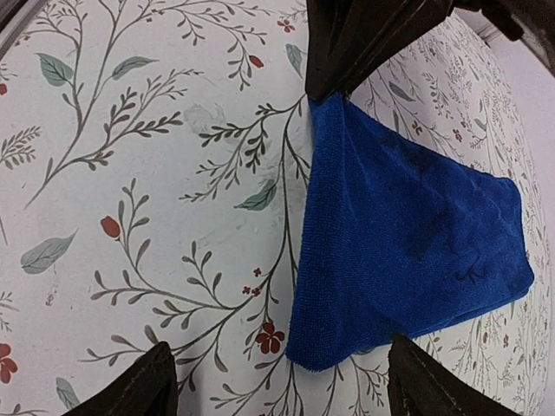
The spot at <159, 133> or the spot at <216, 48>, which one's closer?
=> the spot at <159, 133>
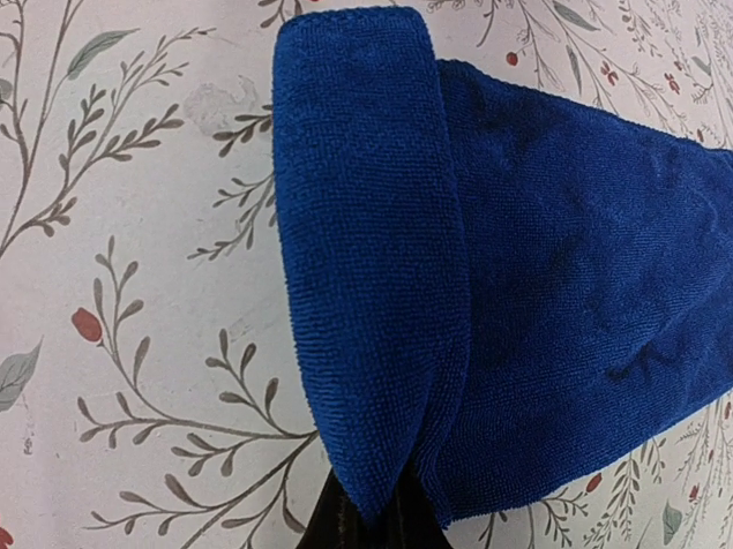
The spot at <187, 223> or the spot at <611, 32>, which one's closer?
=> the spot at <187, 223>
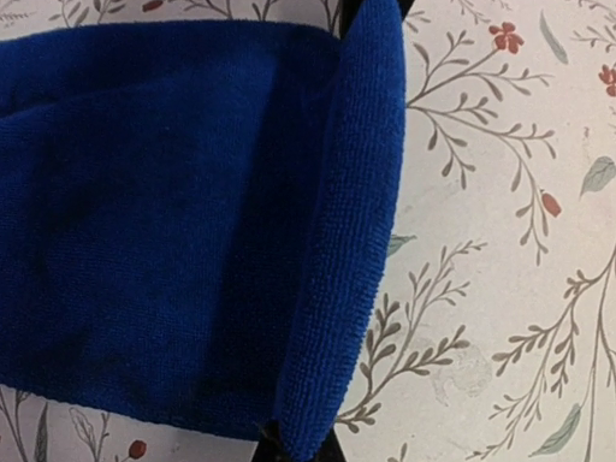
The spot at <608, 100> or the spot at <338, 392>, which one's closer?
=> the spot at <338, 392>
